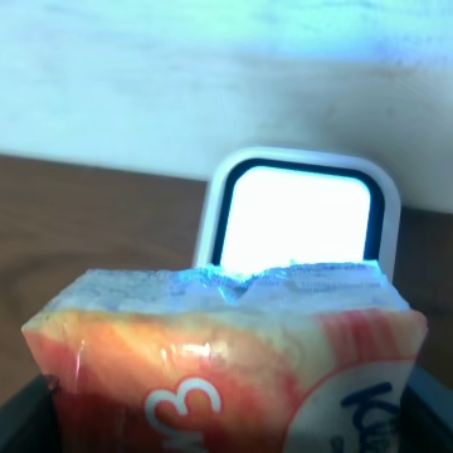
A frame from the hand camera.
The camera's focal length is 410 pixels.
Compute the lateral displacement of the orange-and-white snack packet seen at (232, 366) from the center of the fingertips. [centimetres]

Right: 0.3 centimetres

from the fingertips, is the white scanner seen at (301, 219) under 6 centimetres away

No

